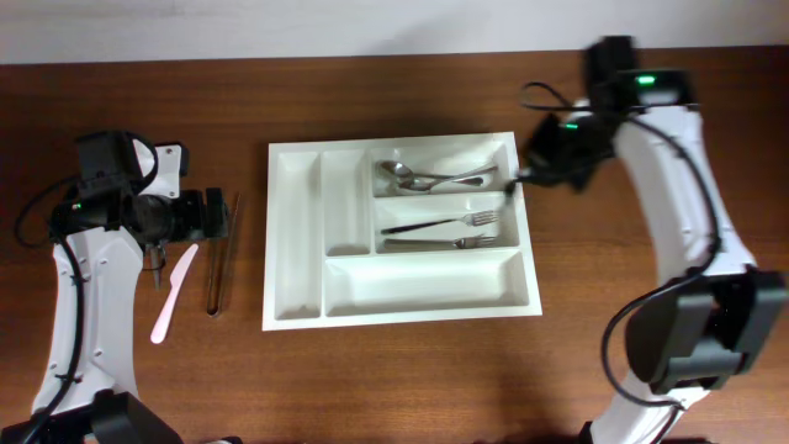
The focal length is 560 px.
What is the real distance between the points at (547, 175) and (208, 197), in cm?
44.6
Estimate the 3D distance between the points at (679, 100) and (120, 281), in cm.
55.3
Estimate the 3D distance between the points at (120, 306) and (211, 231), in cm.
25.8
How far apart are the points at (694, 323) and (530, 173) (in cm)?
34.3
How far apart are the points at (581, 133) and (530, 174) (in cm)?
9.9
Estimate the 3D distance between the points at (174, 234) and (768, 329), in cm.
63.8
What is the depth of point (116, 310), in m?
0.478
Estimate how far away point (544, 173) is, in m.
0.735
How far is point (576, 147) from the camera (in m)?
0.681
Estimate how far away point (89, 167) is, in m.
0.595
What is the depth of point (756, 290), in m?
0.476
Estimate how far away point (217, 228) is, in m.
0.737
